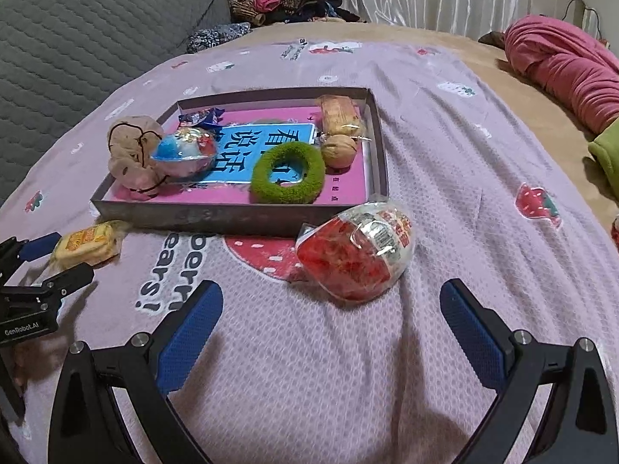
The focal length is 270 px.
The breadth of the walnut is about 3.5cm.
Weighing the blue egg against the tray for camera distance, the nearer is the tray.
Going straight from the blue egg at (185, 155) to the beige scrunchie at (131, 155) covers 9.0cm.
The estimated distance from the tray at (232, 212) to the lilac strawberry-print bedspread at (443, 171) is 19.7cm.
